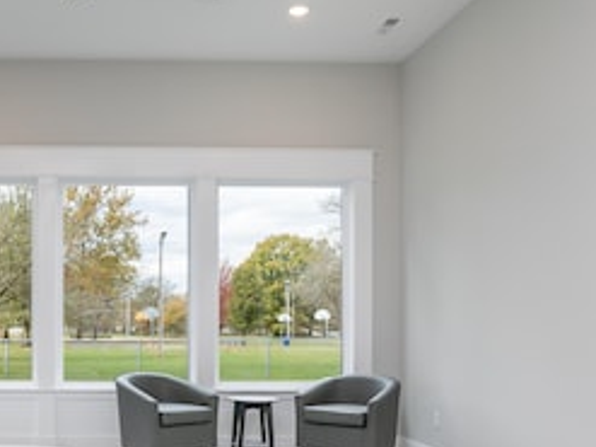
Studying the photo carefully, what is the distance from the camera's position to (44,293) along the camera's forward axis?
20.7 ft

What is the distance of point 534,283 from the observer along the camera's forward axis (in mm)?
4903

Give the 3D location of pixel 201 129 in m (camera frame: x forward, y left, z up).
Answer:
(6.60, 0.80, 0.76)

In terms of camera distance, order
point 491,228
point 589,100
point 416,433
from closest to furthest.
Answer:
point 589,100 < point 491,228 < point 416,433

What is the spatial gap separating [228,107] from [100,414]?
2.70m

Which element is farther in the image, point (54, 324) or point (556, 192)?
point (54, 324)

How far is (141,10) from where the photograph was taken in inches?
213

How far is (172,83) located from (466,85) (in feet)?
7.40

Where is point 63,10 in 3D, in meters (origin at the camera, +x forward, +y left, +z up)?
(5.33, 1.58, 1.43)

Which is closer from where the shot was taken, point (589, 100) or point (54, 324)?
point (589, 100)

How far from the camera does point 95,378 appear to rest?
21.1ft

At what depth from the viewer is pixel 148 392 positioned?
6.10 metres

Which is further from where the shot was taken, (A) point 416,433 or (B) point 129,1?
(A) point 416,433

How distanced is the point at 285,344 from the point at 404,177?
167cm

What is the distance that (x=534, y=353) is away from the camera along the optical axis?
4870mm

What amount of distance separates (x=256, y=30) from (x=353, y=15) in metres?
0.68

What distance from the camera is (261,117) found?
6.73 meters

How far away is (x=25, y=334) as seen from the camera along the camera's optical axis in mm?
6330

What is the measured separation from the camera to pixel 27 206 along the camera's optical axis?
6430mm

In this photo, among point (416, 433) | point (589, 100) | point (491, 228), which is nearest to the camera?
point (589, 100)

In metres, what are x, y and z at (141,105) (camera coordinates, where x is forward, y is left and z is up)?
(6.51, 1.28, 0.96)

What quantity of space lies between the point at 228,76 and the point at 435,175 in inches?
71.5

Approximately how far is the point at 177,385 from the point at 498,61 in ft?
10.4
